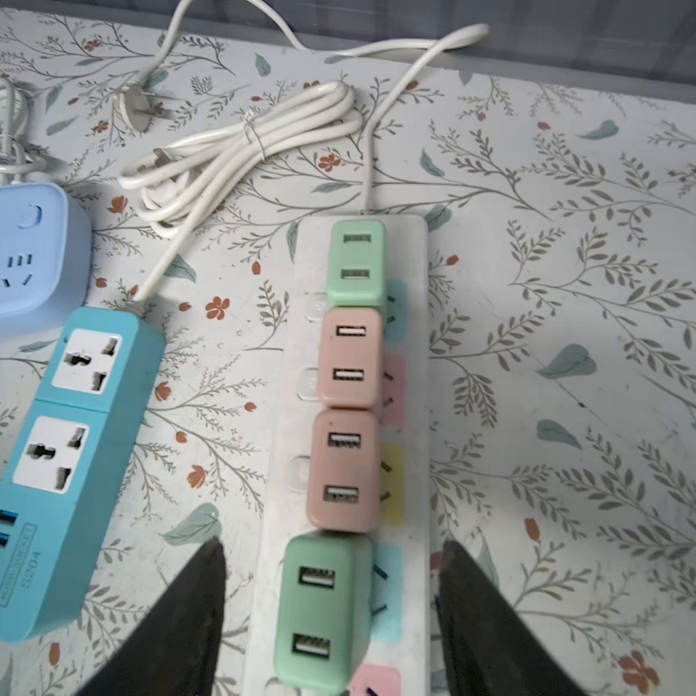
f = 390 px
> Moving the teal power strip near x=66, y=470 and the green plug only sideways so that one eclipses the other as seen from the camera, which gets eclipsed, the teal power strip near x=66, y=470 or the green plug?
The teal power strip.
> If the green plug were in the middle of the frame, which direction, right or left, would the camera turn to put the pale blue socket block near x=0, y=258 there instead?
Left.
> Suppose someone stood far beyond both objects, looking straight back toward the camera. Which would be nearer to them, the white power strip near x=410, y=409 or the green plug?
The white power strip.
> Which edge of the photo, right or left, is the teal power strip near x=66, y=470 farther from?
Right.
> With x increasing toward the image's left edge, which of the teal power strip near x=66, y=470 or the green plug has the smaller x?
The green plug.
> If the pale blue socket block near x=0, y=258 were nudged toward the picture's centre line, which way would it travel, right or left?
Right.
